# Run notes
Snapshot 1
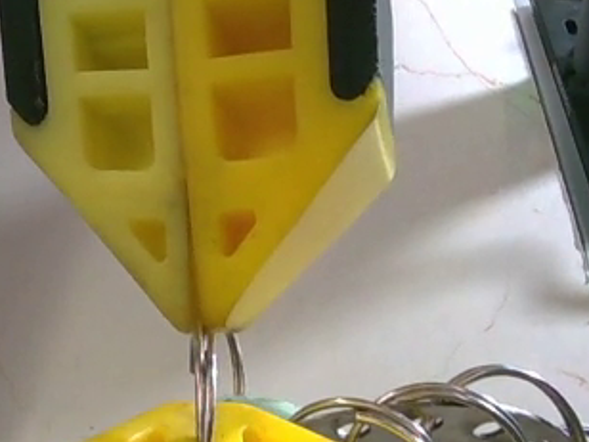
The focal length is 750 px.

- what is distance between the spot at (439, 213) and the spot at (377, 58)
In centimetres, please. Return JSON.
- {"result_cm": 29.8}
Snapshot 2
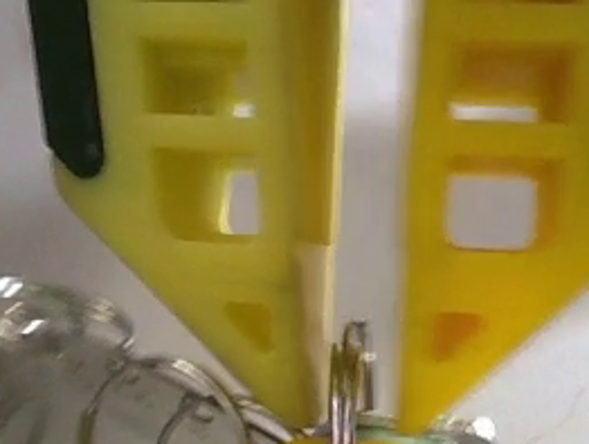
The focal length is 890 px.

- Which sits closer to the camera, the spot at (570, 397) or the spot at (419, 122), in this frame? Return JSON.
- {"result": "spot at (419, 122)"}
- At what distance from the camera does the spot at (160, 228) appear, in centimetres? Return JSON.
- {"result_cm": 8.9}
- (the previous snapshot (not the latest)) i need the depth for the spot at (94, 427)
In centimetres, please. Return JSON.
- {"result_cm": 31.2}
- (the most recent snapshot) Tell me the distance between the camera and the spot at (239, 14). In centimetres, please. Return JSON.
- {"result_cm": 8.1}
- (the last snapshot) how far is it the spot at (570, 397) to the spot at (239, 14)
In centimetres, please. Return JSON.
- {"result_cm": 26.4}
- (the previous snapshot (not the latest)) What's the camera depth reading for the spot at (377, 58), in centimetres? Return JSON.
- {"result_cm": 9.0}
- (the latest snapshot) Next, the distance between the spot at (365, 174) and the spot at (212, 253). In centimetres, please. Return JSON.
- {"result_cm": 30.4}
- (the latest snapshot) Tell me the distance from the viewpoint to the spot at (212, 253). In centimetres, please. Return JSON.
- {"result_cm": 9.0}
